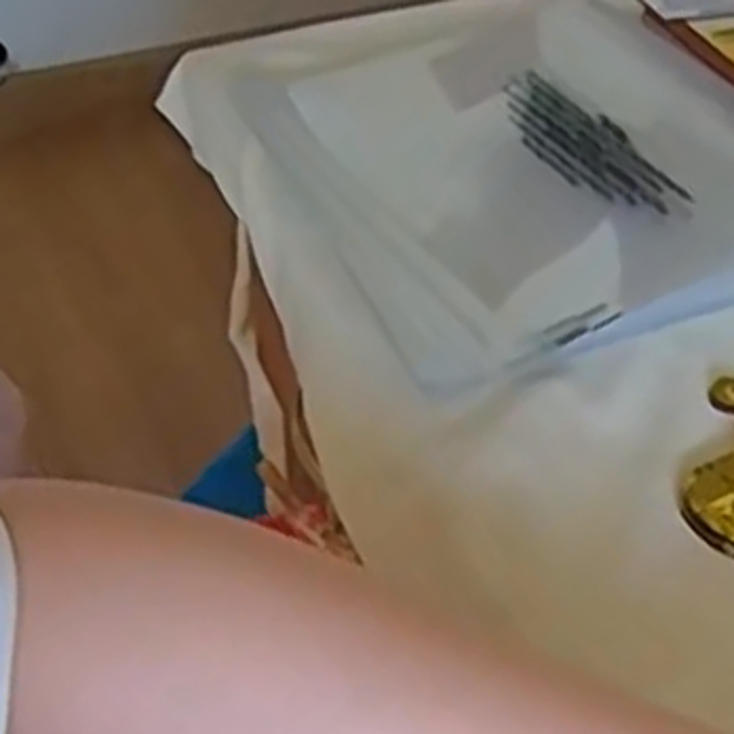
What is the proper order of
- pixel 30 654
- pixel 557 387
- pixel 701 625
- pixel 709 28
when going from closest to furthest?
pixel 30 654
pixel 701 625
pixel 557 387
pixel 709 28

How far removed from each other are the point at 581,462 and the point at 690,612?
0.070 m

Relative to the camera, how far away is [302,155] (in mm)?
585

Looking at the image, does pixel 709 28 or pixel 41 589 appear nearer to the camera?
pixel 41 589

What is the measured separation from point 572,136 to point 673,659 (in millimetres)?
273

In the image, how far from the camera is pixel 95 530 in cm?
36.2

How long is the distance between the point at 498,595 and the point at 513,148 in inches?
9.50

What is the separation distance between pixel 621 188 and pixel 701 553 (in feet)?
0.637

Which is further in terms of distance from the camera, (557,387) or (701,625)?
(557,387)

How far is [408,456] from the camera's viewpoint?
19.04 inches

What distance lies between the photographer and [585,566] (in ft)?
1.426

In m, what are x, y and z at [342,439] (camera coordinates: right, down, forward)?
(-0.008, 0.026, 0.490)

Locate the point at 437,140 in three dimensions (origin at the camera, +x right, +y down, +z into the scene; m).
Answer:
(0.032, -0.102, 0.597)

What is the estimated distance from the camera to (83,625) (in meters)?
0.352

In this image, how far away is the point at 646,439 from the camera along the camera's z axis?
18.84 inches

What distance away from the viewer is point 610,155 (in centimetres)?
59.3

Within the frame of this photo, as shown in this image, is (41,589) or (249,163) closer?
(41,589)

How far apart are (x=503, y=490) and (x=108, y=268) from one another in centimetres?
151.2

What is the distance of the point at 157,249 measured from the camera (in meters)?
1.902

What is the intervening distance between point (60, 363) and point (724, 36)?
1.418 metres

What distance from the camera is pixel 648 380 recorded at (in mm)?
499

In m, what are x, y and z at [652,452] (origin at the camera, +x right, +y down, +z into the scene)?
(0.102, 0.031, 0.474)

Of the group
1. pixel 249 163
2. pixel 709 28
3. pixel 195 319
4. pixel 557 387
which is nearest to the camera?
pixel 557 387
